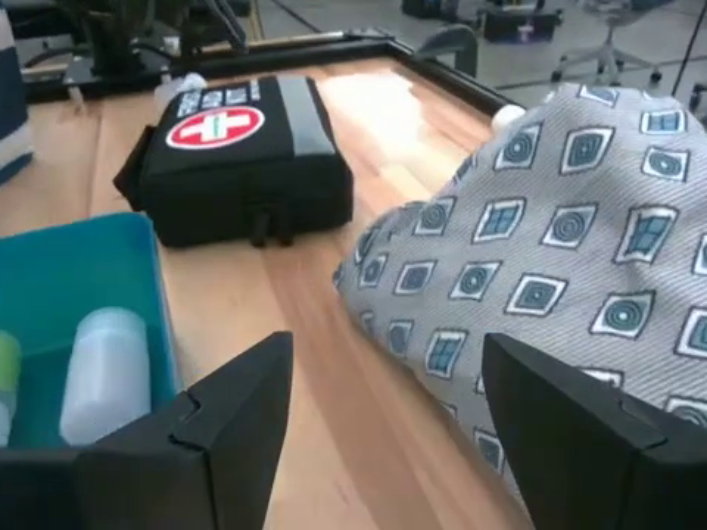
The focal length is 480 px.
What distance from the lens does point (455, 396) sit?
181mm

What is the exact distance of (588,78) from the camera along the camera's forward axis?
311.1 cm

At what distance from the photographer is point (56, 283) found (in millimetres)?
238

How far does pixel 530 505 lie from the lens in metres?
0.09

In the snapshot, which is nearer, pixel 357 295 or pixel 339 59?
pixel 357 295

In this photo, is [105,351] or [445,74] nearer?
[105,351]

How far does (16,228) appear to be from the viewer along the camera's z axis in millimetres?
350

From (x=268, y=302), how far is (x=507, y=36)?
3.99 metres

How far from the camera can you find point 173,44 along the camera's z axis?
2.095ft

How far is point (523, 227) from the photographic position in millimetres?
193

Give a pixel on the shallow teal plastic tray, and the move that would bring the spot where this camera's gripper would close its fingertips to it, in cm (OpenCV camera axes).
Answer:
(24, 280), offset (-17.0, -1.2, 12.2)

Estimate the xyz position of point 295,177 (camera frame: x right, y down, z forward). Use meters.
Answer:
(-0.036, -0.055, 0.299)

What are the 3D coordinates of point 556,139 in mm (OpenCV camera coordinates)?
(79, -49, 188)

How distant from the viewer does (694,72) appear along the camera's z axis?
3031 millimetres

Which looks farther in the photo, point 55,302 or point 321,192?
point 321,192

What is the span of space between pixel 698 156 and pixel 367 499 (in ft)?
0.59

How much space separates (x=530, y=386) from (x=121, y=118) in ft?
1.82

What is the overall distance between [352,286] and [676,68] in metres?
3.83
